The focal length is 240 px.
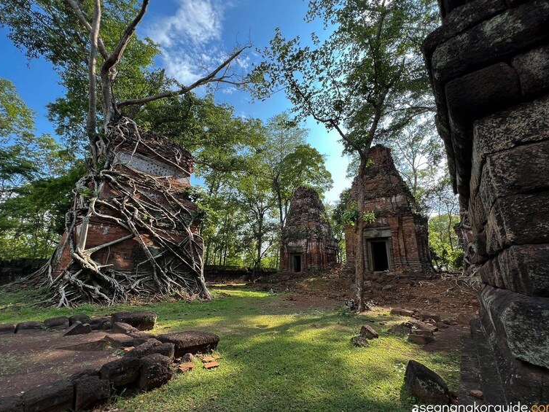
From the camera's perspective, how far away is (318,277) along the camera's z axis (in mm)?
13618

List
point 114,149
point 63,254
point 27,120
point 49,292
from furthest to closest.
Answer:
point 27,120
point 114,149
point 63,254
point 49,292

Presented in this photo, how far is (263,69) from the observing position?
28.6 ft

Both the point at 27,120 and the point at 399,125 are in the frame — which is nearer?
the point at 399,125

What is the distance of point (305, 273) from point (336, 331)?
11505 mm

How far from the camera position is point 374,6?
25.7ft

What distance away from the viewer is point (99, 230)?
7171 millimetres

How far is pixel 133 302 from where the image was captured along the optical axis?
638 cm

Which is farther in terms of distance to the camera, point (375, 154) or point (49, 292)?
point (375, 154)

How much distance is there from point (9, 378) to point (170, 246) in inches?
255

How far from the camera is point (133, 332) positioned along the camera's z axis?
3.52m

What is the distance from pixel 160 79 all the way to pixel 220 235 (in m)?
13.6

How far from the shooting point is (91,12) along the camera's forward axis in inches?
454

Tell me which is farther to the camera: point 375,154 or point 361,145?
point 375,154

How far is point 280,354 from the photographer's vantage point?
10.1 feet

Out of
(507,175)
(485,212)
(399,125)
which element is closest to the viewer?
(507,175)

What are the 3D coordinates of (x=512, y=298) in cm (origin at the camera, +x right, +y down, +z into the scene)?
(119, 46, 119)

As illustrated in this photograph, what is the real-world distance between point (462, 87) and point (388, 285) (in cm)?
1005

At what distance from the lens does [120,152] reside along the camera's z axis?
9245 millimetres

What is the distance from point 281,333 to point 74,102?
1598cm

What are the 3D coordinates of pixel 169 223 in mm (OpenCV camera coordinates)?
(-3981, 663, 9078)

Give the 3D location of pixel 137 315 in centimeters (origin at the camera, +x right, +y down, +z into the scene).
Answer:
(-233, 186, 407)

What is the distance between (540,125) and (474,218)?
1799mm
